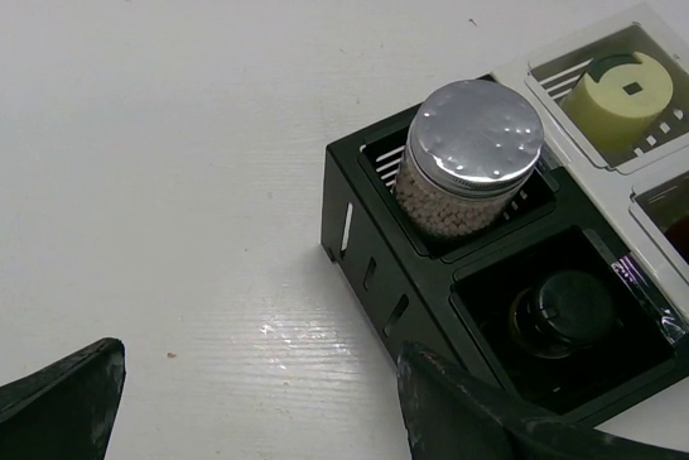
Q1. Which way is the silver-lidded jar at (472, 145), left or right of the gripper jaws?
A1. The silver-lidded jar at (472, 145)? right.

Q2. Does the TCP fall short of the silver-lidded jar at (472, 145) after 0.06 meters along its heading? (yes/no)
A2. yes

